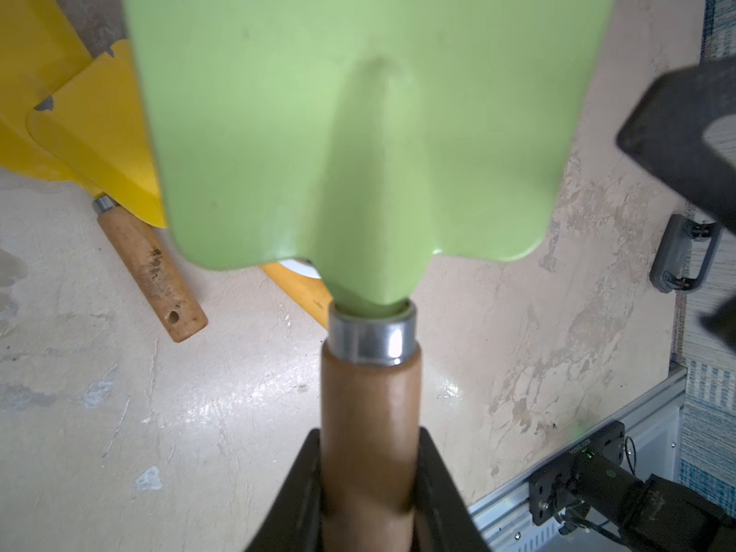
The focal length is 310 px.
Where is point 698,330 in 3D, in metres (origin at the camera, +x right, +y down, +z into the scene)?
(0.574, 0.089, 0.537)

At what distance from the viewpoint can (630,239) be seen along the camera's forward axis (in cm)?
42.6

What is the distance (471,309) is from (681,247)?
396 mm

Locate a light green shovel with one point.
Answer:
(372, 143)

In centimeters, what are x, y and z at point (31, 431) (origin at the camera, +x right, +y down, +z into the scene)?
(-19.6, 8.5, 18.2)

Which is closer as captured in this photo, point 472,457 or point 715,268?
point 472,457

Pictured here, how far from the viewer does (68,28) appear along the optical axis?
0.15 meters

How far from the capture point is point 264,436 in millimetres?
245

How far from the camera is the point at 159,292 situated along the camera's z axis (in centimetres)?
17.5

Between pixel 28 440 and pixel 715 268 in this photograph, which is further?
pixel 715 268

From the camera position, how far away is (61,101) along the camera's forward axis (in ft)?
0.49

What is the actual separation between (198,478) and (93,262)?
0.517 ft

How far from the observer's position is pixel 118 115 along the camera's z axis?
166 millimetres

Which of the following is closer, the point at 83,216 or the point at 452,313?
the point at 83,216

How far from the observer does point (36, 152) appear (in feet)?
0.52

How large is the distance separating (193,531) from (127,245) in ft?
0.67

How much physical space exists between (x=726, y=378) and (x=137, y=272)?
818 millimetres

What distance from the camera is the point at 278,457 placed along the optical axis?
0.25 meters
